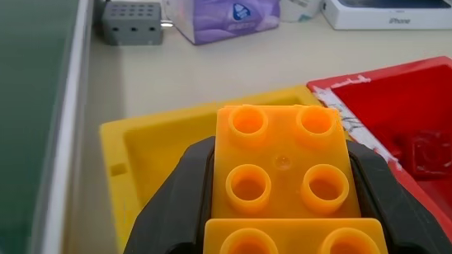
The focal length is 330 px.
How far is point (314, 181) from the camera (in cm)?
7.6
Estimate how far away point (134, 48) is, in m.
0.380
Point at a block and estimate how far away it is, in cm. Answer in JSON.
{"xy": [284, 163], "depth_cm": 8.0}
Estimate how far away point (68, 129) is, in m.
0.172
